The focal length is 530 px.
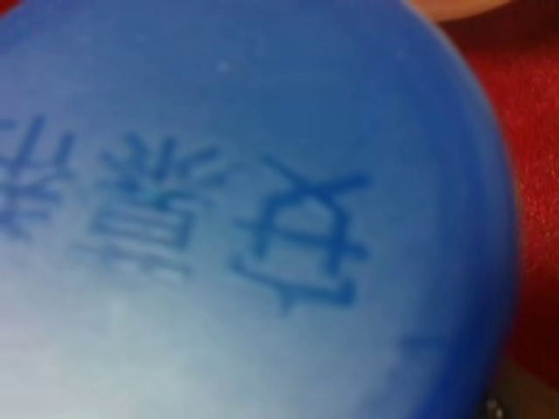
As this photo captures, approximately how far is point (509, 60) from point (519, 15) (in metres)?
0.024

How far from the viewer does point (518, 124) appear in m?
0.219

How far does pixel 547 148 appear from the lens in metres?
0.214

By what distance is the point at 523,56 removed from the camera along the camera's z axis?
229mm

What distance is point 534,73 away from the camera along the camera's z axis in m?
0.225

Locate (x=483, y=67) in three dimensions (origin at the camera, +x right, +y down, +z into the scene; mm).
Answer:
(88, -60, 230)

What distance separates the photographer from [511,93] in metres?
0.225

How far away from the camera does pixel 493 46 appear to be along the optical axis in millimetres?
233

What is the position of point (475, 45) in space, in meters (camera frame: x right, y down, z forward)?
(0.086, -0.071, 0.234)

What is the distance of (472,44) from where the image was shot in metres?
0.235

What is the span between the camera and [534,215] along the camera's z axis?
0.675 ft

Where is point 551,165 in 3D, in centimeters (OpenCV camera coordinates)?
(10.7, -1.6, 21.1)

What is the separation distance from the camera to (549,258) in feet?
0.653
